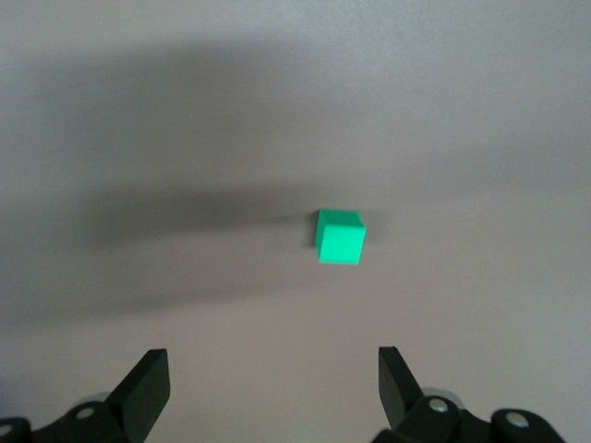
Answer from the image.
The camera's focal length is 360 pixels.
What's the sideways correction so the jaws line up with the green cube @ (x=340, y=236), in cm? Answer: 4.8 to the right
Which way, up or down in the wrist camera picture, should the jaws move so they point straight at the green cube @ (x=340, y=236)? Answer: up
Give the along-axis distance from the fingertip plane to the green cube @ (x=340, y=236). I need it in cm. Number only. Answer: 14.2
